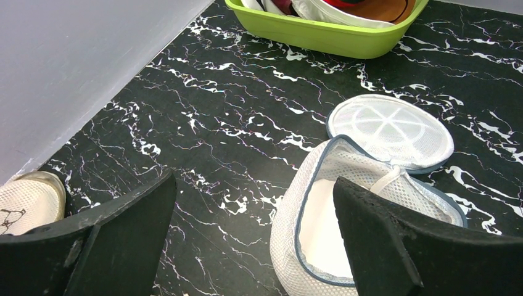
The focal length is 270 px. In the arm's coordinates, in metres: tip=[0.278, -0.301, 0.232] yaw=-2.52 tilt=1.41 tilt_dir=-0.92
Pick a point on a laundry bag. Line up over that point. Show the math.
Laundry bag: at (320, 229)
Where the gripper would land: (280, 239)
Error right in the image ≈ 0.042 m
Error up in the image ≈ 0.018 m
Image right, in the arm's axes = (cos(yaw), sin(yaw)) = (cos(-2.52), sin(-2.52)) = (-0.813, -0.582)
Image up, in the arm's axes = (-sin(yaw), cos(yaw)) = (0.582, -0.813)
Move = error right × image right + error up × image up = 0.042 × (-0.813, -0.582) + 0.018 × (0.582, -0.813) = (-0.024, -0.039) m
Target = tip + move = (0.278, -0.301) + (-0.024, -0.039) = (0.254, -0.340) m
Distance to move = √((-0.024)² + (-0.039)²) = 0.046 m
Already lined up (within 0.02 m)? 0.046 ≥ 0.02, so no
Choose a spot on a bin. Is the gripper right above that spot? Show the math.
Bin: at (320, 36)
Where the gripper would land: (280, 239)
Error right in the image ≈ 0.077 m
Error up in the image ≈ 0.330 m
Image right, in the arm's axes = (cos(yaw), sin(yaw)) = (cos(-2.52), sin(-2.52)) = (-0.813, -0.582)
Image up, in the arm's axes = (-sin(yaw), cos(yaw)) = (0.582, -0.813)
Move = error right × image right + error up × image up = 0.077 × (-0.813, -0.582) + 0.330 × (0.582, -0.813) = (0.129, -0.313) m
Target = tip + move = (0.278, -0.301) + (0.129, -0.313) = (0.407, -0.614) m
Distance to move = √(0.129² + (-0.313)²) = 0.339 m
Lined up (within 0.02 m)? 0.339 ≥ 0.02, so no
